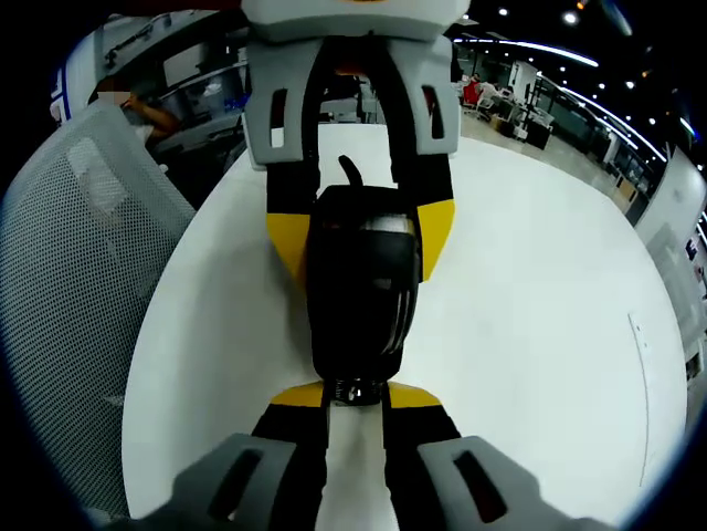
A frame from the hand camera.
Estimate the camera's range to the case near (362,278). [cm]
9

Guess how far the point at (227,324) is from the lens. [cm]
14

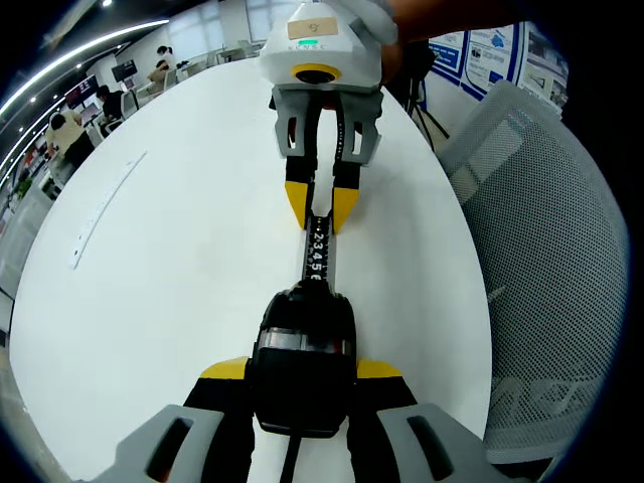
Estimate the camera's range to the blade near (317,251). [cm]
19

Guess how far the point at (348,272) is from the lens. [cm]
19

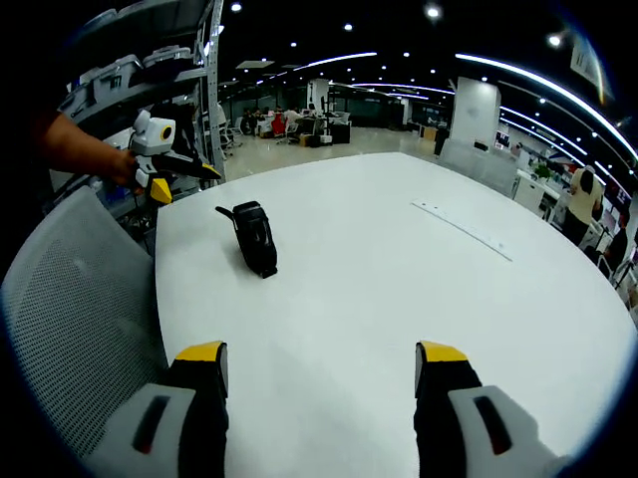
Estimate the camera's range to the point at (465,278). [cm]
29

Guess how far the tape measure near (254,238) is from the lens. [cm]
28

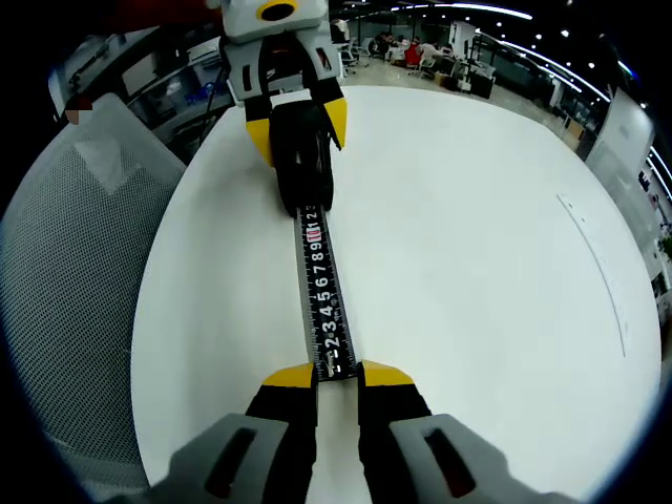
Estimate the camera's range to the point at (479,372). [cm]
12

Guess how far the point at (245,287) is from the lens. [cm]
16

